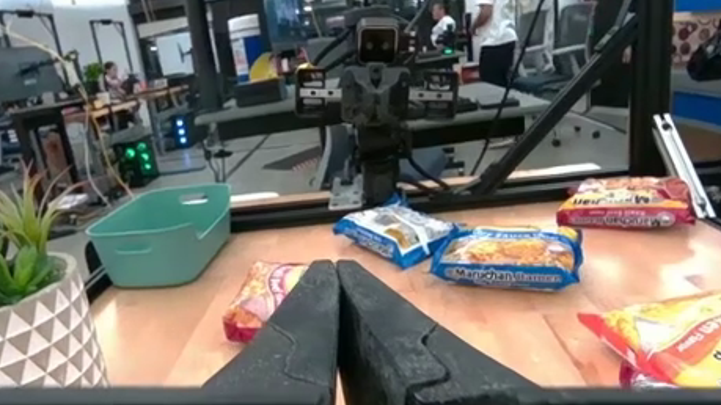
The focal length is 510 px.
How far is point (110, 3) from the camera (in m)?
5.423
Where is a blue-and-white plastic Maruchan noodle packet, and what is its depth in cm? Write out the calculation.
Position in the image: (503, 258)
Edge pixels: (434, 259), (581, 259)
Span in pixels = 581 - 434 = 147 px
Actual span ~ 13.4 cm
Distance from the camera = focal length * actual span / span in pixels = 510 * 13.4 / 147 = 46.5 cm
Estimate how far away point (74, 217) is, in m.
4.123
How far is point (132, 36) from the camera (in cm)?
546.0
